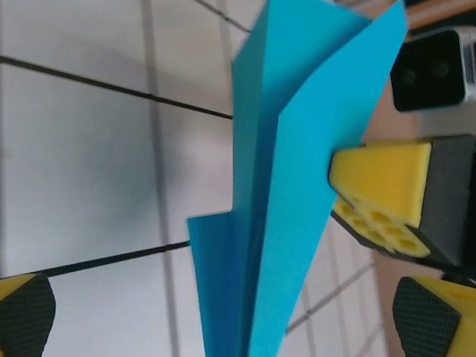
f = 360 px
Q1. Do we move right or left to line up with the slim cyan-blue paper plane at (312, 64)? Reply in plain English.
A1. To center on the slim cyan-blue paper plane at (312, 64), the arm must translate right.

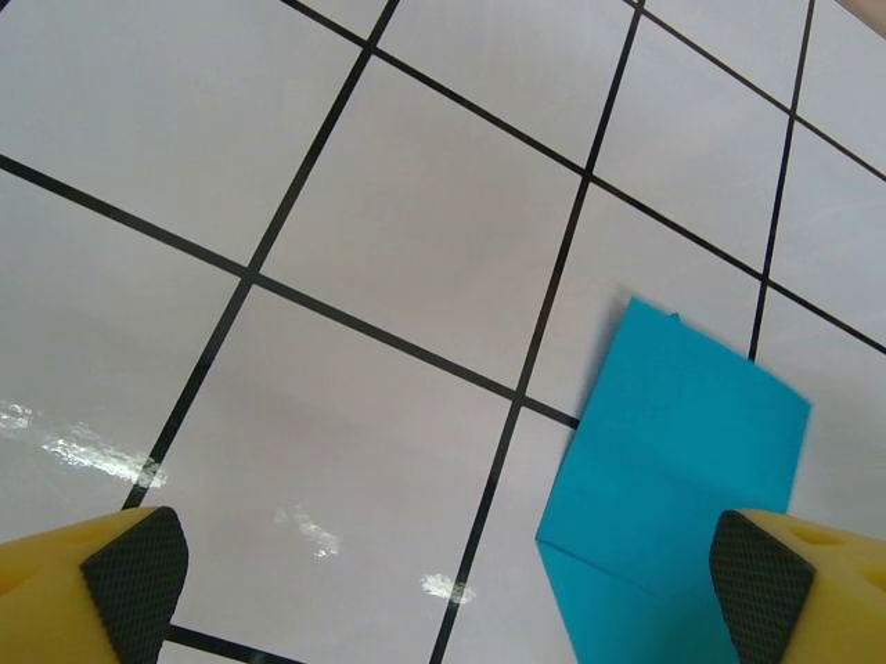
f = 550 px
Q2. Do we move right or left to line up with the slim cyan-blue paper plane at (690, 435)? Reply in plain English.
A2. To center on the slim cyan-blue paper plane at (690, 435), the arm must translate right.

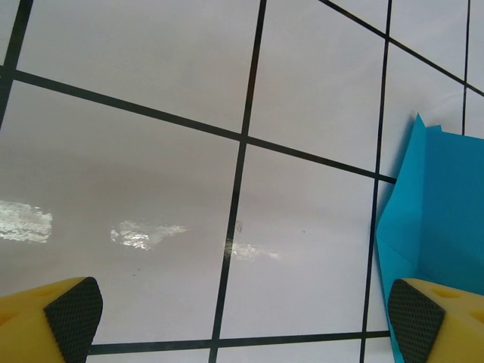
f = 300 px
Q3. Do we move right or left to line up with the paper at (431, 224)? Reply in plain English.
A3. To center on the paper at (431, 224), the arm must translate right.

